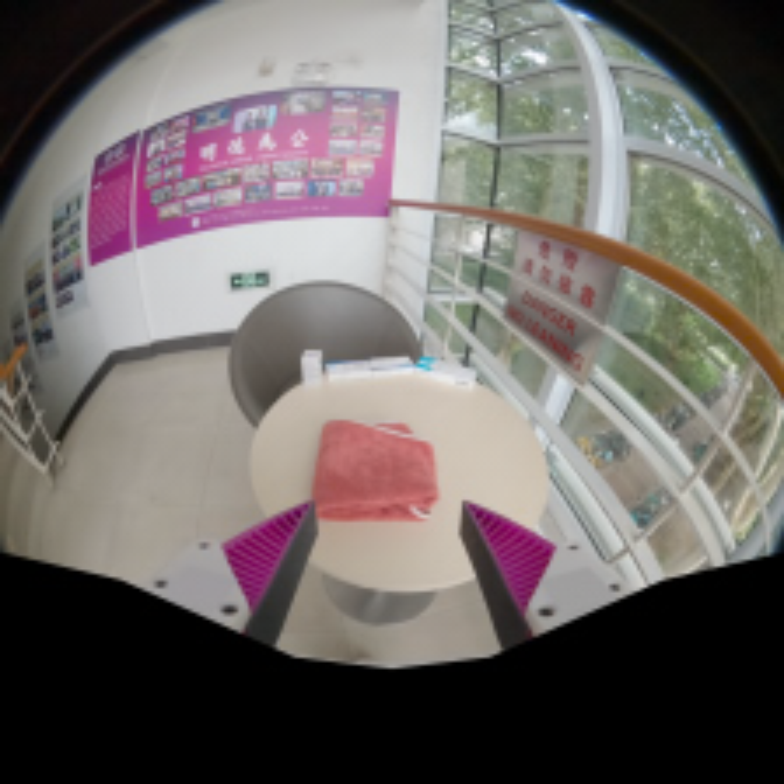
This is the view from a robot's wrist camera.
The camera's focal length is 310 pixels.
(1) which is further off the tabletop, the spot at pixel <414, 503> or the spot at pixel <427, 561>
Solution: spot at pixel <414, 503>
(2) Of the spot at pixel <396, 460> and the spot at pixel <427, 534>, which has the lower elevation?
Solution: spot at pixel <427, 534>
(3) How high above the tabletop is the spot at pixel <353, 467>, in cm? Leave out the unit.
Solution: 4.0
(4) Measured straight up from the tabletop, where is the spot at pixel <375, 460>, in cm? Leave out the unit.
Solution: 4.2
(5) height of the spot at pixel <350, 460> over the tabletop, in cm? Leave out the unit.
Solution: 4.1
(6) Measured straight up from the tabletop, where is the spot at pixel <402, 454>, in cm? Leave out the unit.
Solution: 3.7
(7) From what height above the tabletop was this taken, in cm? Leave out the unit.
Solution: 43.3
